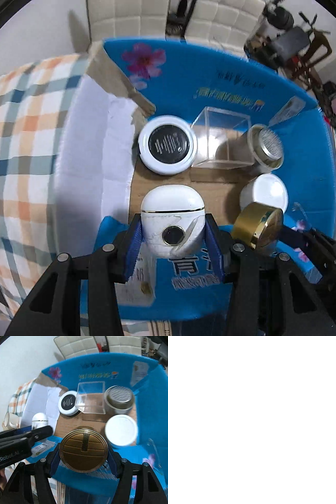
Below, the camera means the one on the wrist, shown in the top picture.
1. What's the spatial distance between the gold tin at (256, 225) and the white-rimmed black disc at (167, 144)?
Approximately 132mm
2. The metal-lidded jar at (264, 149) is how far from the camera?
Approximately 177mm
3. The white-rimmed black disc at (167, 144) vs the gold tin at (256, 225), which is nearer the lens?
The gold tin
